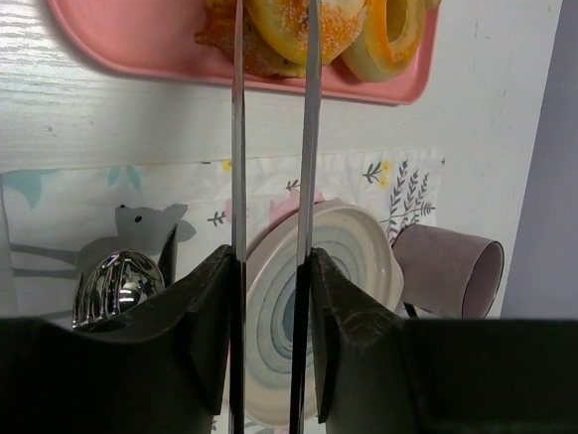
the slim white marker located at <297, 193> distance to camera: not in this picture
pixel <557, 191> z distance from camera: 0.667 meters
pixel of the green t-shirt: not visible
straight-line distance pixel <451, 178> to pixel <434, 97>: 0.108 meters
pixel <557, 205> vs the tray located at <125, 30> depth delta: 0.485 meters
